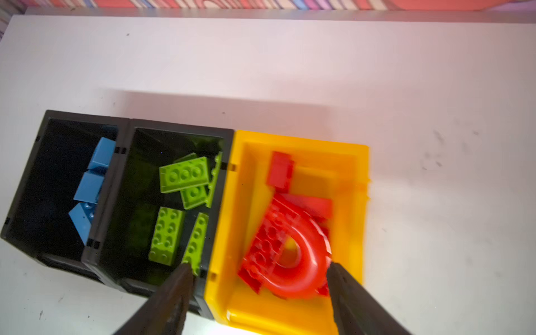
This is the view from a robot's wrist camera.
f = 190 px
**Question:** What's the offset between my fingertips and the yellow container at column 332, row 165, per axis of my own frame?
**Answer:** Travel 75 mm right, 6 mm up and 100 mm forward.

**Question:** Forward distance along the gripper's pointing direction, fingertips to the blue brick at column 86, row 194?
**Answer:** That'd be 128 mm.

**Question:** How far must the fingertips go to be at the lime green lego at column 168, row 228?
**Answer:** That's about 186 mm.

**Question:** How much lateral travel brings the tool tip in line with the green brick at column 183, row 175?
**Answer:** Should be 92 mm left.

